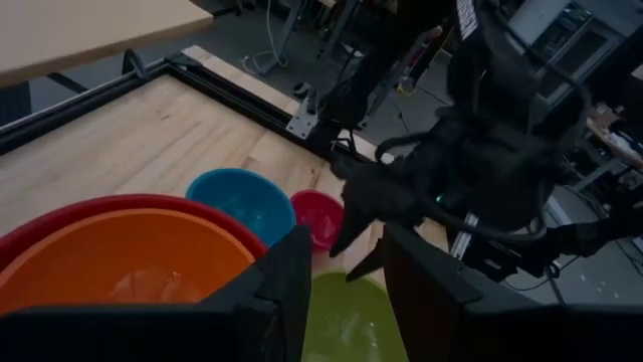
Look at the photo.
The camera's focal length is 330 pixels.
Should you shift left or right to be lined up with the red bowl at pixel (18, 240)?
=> Left!
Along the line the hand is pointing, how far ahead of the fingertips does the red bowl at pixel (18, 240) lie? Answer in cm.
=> Roughly 12.8 centimeters ahead of the tips.
